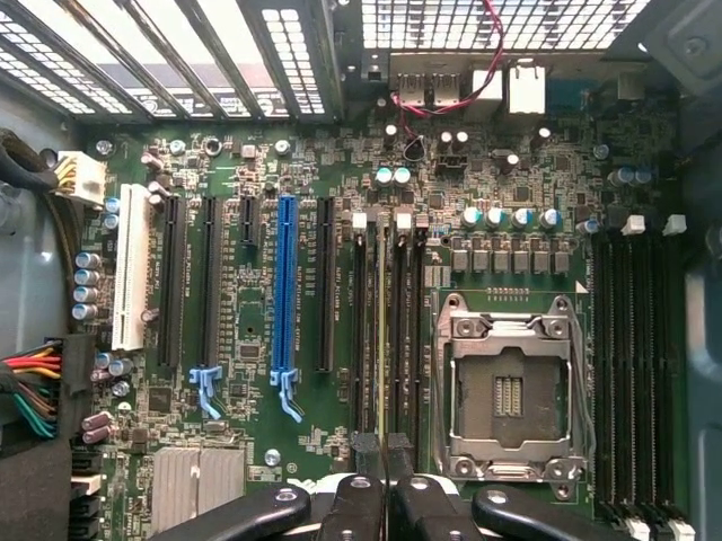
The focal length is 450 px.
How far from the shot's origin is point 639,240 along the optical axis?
224 mm

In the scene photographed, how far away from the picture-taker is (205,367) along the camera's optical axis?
0.226 meters

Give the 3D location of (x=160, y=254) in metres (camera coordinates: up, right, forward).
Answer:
(0.012, -0.108, 0.240)

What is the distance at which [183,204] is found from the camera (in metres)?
0.238

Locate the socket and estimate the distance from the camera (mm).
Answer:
(508, 389), 226 mm

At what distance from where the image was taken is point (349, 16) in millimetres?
181

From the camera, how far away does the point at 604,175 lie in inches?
9.22

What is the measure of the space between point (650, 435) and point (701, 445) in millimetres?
22

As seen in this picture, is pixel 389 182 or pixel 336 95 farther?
pixel 389 182

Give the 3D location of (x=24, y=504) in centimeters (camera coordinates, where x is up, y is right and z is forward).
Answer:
(-9.5, -13.9, 18.3)

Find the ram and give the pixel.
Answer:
(381,327)

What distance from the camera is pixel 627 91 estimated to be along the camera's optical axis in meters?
0.213

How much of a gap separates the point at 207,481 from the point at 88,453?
6.7 cm

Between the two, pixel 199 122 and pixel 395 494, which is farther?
pixel 199 122

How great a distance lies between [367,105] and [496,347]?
5.72 inches

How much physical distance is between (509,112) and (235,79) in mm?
128

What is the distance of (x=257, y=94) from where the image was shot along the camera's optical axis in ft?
0.702

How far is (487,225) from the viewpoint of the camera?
0.766 ft
